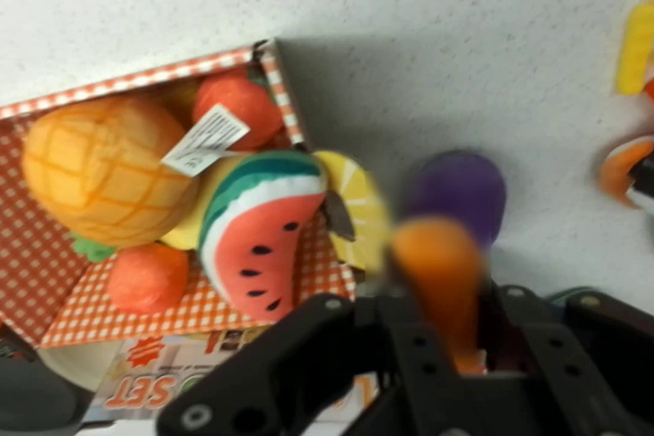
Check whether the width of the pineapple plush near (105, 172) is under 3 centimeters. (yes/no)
no
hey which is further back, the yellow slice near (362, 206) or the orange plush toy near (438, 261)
the yellow slice
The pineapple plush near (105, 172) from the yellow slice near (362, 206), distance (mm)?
about 122 millimeters
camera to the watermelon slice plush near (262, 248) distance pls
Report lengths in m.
about 0.223 meters
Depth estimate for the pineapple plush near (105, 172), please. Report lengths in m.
about 0.207 meters
